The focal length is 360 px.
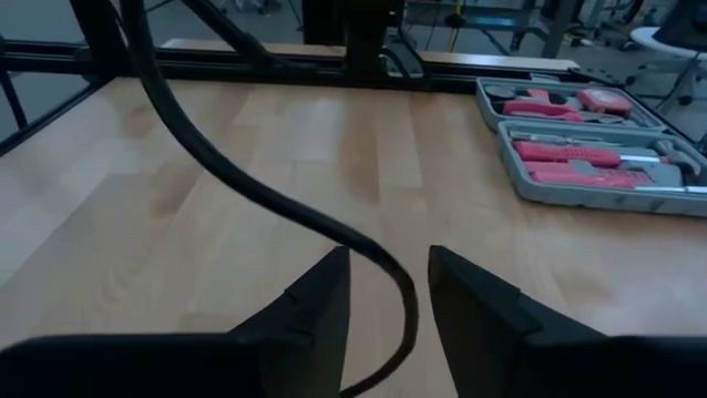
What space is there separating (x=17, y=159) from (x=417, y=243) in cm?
39.2

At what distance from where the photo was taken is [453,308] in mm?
82

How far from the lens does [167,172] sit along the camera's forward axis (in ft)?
1.13

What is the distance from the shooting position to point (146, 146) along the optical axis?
378mm

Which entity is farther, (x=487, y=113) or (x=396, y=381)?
(x=487, y=113)

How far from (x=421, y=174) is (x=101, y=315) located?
28.1cm

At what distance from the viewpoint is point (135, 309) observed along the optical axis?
0.757 ft

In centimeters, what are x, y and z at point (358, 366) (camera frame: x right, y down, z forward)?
(0.3, 9.7, 20.9)

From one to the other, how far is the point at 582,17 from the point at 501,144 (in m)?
4.14

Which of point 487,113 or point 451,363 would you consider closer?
point 451,363

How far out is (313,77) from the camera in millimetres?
507

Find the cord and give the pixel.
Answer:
(276,204)

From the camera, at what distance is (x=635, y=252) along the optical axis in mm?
289

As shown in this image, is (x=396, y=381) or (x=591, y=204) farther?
(x=591, y=204)

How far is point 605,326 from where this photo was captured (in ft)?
0.77

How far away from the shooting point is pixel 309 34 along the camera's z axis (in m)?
0.85

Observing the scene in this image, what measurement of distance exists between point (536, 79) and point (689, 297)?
1.137 ft

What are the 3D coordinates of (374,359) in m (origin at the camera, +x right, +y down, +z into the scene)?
(0.012, 0.095, 0.212)
